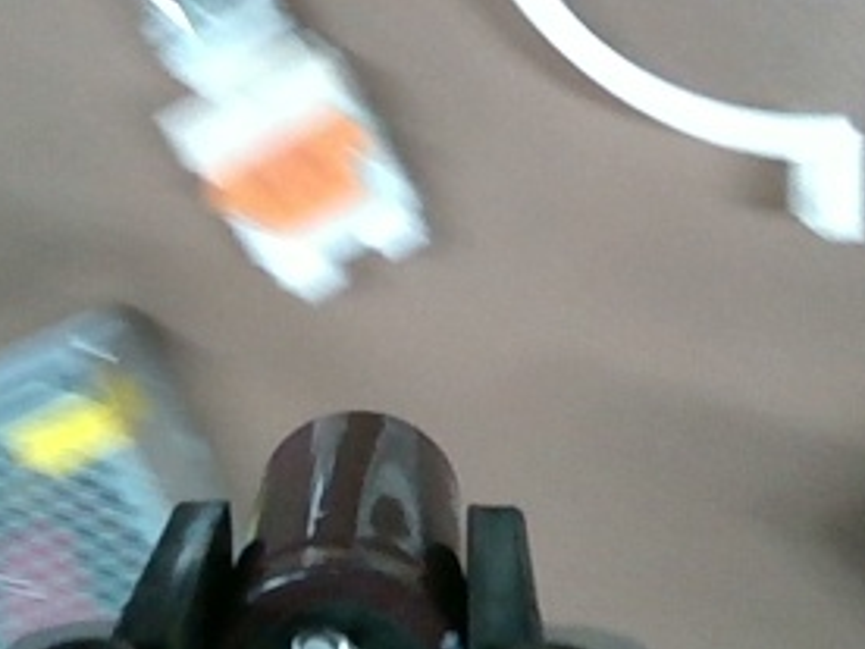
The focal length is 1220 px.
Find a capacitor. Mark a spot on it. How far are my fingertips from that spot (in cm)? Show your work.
Where the fingertips would meet: at (344, 620), depth ≈ 16.4 cm
Capacitor: at (343, 647), depth ≈ 13.4 cm
Ahead = object depth − fingertip depth = 13.4 − 16.4 = -3.0 cm
Right of the fingertips ≈ 0.2 cm
Down from the fingertips ≈ -0.8 cm
Total distance = √(ahead² + right² + down²) = √((-3.0)² + 0.2² + (-0.8)²) = 3.1 cm
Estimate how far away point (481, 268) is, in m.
0.29
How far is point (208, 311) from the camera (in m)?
0.30
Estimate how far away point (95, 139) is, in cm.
29.3
